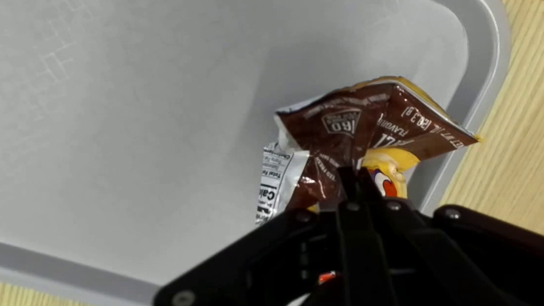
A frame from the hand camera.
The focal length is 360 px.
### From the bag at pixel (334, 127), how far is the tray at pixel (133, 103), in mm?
Roughly 147 mm

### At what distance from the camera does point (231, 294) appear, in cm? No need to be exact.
Roughly 9 cm

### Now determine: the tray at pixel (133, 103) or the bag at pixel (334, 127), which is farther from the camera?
The tray

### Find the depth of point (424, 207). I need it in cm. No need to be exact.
Roughly 25 cm

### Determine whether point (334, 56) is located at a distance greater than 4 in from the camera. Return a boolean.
True

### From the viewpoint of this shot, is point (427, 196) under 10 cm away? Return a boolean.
False

